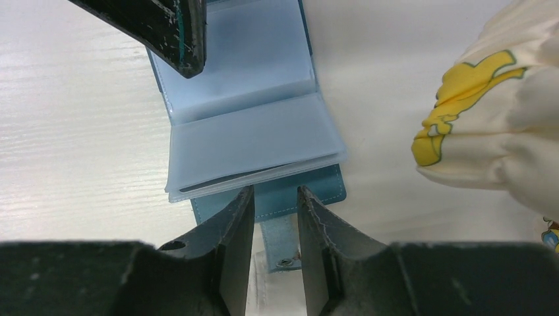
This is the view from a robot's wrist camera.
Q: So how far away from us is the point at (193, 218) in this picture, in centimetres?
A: 20.4 centimetres
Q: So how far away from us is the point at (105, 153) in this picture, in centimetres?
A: 19.5 centimetres
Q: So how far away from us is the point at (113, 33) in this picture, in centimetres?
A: 18.5 centimetres
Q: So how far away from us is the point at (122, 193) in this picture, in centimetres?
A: 20.0 centimetres
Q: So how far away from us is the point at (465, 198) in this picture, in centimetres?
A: 20.9 centimetres
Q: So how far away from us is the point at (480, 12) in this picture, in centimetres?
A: 19.2 centimetres
